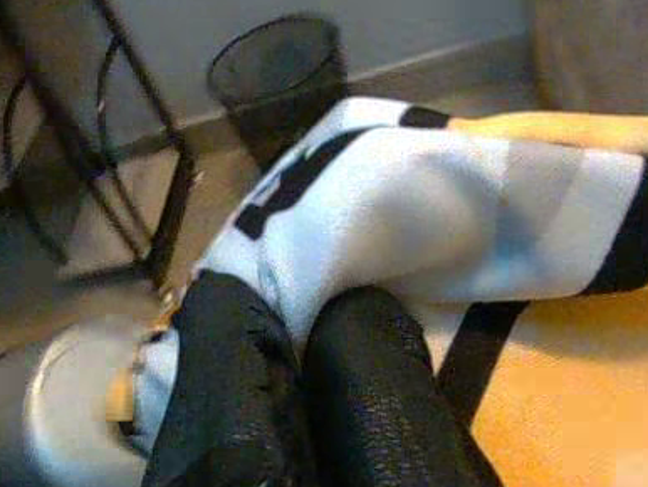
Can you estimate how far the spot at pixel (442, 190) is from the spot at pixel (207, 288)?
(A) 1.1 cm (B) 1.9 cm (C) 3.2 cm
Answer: (C)
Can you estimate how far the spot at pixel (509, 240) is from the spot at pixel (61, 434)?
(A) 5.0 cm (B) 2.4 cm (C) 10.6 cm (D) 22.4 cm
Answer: (D)
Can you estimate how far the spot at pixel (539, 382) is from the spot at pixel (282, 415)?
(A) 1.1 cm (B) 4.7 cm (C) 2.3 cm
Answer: (B)
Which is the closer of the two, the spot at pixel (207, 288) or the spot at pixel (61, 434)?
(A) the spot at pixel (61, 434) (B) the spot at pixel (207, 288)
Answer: (B)
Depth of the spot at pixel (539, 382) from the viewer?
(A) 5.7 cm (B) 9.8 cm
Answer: (B)
